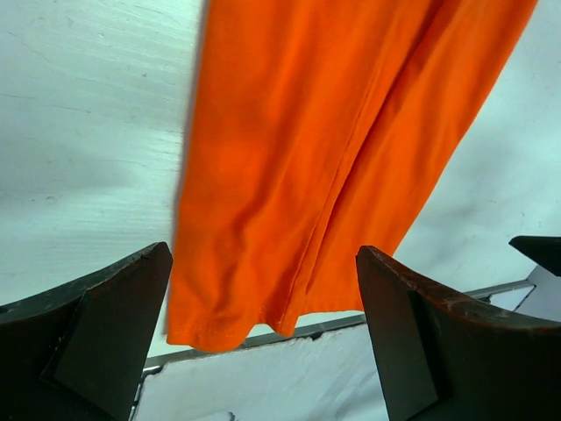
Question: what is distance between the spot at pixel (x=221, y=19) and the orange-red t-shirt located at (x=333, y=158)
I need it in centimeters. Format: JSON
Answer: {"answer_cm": 10.9}

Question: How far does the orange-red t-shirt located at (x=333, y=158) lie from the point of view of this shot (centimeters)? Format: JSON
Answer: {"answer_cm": 22.4}

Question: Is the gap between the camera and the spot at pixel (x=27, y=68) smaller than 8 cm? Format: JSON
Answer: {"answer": false}

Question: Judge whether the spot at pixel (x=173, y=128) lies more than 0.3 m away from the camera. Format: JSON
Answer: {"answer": false}

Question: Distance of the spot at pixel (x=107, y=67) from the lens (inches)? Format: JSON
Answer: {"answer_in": 5.6}

